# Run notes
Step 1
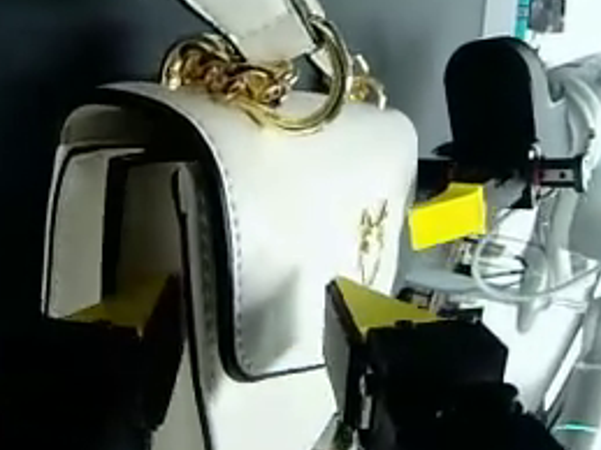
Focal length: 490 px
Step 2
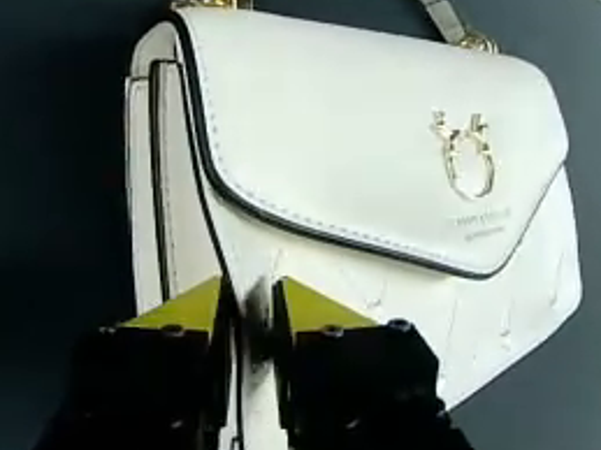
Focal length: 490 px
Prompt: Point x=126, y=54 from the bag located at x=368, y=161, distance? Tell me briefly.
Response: 0.093 m or so.

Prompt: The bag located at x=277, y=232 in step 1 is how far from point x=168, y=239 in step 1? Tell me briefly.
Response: I get 0.027 m.

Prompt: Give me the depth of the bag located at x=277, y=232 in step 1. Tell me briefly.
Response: Estimated at 0.116 m.

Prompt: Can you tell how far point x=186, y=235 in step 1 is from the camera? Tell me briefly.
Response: The camera is 0.097 m from point x=186, y=235 in step 1.

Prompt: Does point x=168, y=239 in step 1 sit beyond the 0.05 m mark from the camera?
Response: Yes

